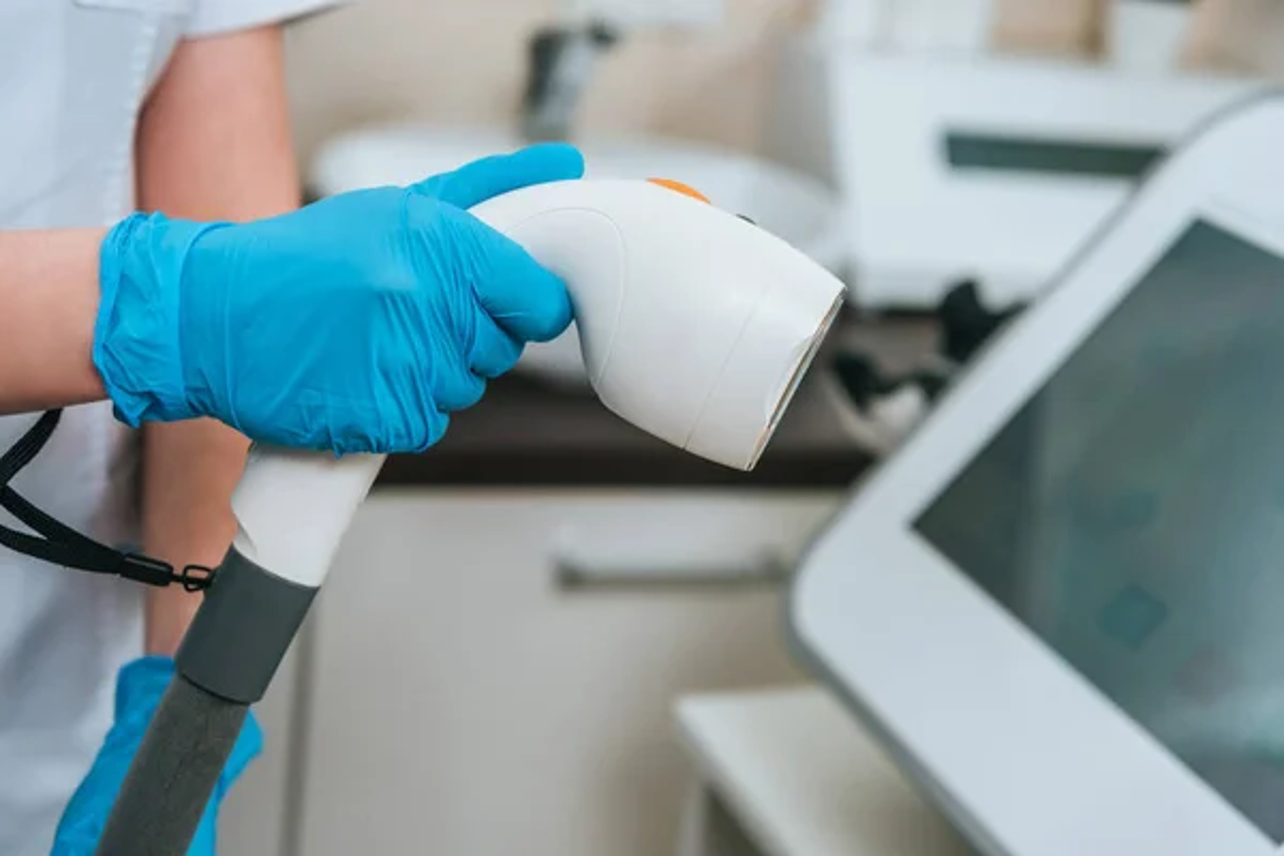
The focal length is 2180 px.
Operator: Roughly how far is the sink seen at column 604, row 159 from the metal faucet seen at column 559, row 78 in the actual scene?
[A] 0.05 m
[B] 0.09 m
[C] 0.16 m
[D] 0.29 m
Robot: B
Operator: The sink: how long?
[A] 0.23 m
[B] 0.44 m
Robot: B
Operator: Please work out how wide the metal faucet is.
[A] 0.03 m
[B] 0.05 m
Robot: B
